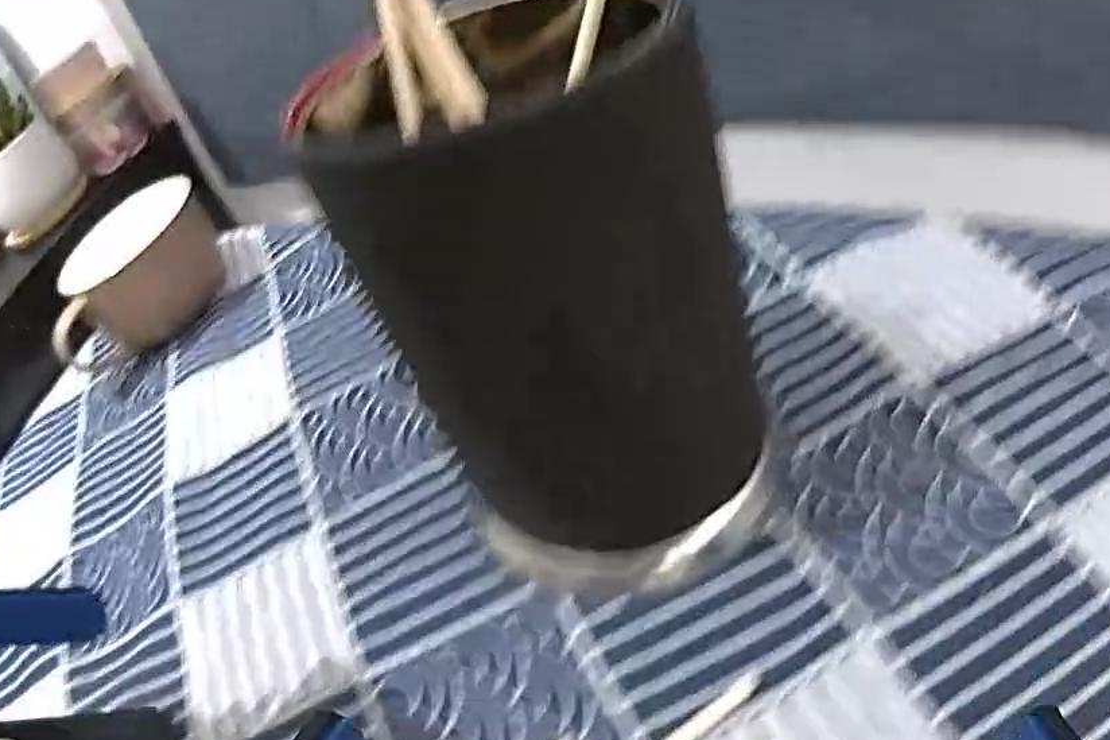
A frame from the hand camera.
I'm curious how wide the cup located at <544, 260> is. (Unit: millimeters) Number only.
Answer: 91
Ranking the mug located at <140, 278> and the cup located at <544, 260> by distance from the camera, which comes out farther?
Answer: mug
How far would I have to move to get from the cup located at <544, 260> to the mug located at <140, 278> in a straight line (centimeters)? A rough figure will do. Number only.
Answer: 35
